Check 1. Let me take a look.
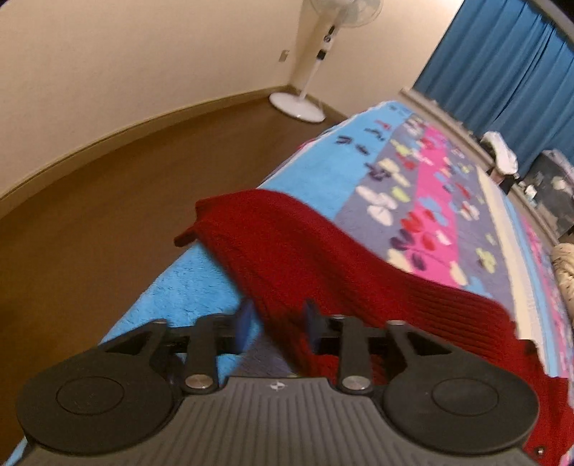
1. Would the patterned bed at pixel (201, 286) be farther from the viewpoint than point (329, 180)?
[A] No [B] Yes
[A]
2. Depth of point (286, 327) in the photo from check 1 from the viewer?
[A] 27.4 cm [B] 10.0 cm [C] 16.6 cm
[C]
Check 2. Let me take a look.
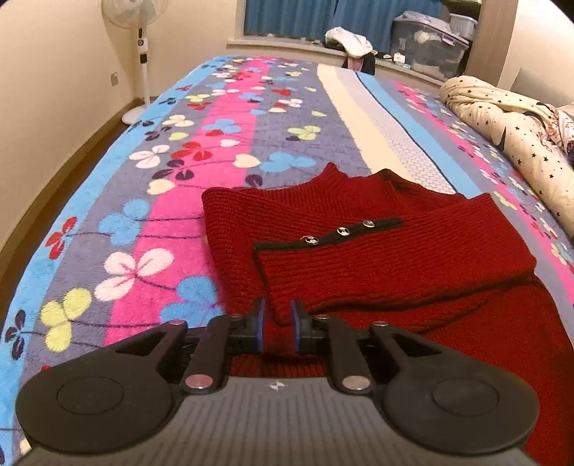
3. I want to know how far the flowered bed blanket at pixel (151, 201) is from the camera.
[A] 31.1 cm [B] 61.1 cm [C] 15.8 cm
[A]
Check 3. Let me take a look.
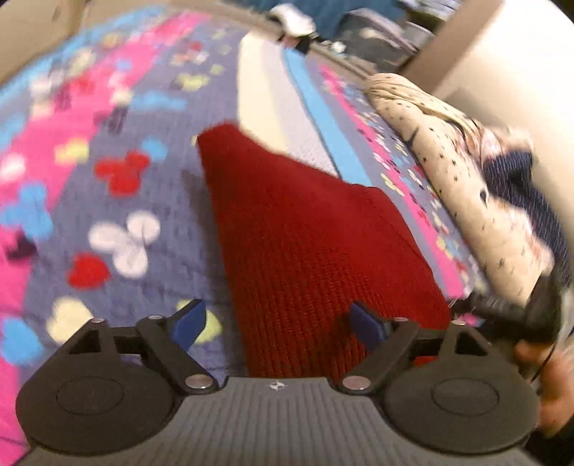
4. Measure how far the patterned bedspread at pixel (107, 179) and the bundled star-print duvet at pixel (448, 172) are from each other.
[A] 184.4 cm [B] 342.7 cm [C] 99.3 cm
[C]
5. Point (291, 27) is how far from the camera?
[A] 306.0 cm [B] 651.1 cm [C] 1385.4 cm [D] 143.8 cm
[D]
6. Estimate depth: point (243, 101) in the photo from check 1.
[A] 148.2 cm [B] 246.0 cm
[A]
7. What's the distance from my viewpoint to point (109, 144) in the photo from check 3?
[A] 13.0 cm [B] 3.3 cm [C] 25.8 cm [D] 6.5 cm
[C]
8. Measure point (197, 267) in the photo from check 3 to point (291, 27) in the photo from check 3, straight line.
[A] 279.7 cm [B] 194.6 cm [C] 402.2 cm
[B]
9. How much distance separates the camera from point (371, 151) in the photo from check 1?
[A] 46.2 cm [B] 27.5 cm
[A]
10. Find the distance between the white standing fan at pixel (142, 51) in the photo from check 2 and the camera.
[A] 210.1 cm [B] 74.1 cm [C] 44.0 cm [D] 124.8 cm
[D]
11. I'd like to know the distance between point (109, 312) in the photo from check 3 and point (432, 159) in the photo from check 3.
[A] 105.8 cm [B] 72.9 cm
[A]
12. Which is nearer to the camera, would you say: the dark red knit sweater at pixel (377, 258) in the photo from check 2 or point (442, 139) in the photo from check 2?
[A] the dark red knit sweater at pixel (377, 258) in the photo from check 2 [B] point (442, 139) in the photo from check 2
[A]
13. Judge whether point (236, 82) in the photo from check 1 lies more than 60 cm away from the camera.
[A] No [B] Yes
[B]
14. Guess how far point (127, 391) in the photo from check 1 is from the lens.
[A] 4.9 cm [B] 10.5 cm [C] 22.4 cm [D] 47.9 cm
[A]
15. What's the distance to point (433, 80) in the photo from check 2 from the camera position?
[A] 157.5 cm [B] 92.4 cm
[A]
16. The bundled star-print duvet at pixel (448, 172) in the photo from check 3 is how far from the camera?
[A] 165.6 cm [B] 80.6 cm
[B]
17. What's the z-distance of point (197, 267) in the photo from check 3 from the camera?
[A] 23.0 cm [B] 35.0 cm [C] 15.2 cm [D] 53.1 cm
[A]
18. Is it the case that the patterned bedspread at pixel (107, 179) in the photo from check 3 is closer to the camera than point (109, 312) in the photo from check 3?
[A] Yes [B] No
[B]
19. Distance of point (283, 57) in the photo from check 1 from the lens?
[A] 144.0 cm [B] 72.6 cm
[A]
